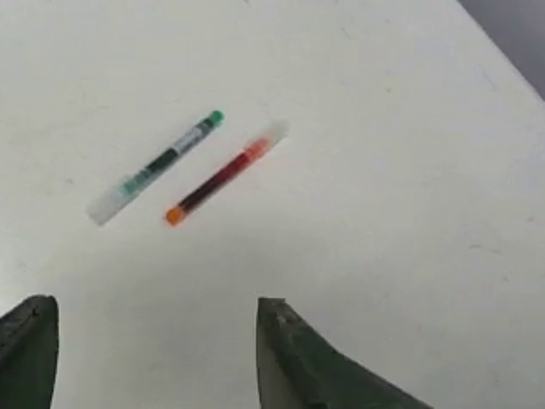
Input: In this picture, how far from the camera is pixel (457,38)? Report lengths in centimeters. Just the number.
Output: 74.6
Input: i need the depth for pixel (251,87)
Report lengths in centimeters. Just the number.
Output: 56.7
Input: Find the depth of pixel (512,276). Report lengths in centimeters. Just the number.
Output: 60.9
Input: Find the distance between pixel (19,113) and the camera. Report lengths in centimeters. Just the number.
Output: 44.8
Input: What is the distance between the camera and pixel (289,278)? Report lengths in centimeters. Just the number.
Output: 49.4
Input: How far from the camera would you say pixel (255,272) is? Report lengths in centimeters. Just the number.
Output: 48.1
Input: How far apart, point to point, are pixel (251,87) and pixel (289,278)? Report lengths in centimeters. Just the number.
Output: 16.8
